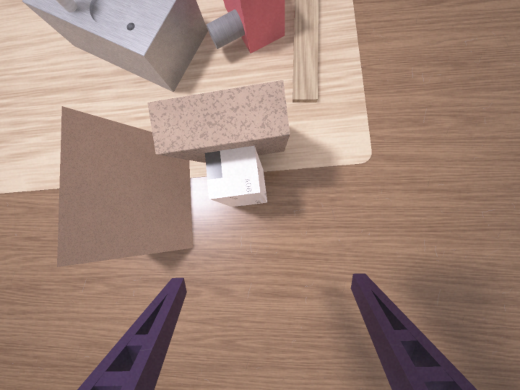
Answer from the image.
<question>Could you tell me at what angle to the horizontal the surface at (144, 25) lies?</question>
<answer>about 0°</answer>
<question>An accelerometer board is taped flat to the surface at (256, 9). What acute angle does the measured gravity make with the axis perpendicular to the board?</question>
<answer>about 90°</answer>
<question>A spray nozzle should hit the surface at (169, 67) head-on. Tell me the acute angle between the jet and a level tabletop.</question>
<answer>about 0°</answer>
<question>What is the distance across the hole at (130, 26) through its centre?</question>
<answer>about 1 cm</answer>
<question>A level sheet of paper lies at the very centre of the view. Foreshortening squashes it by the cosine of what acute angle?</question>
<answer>about 9°</answer>
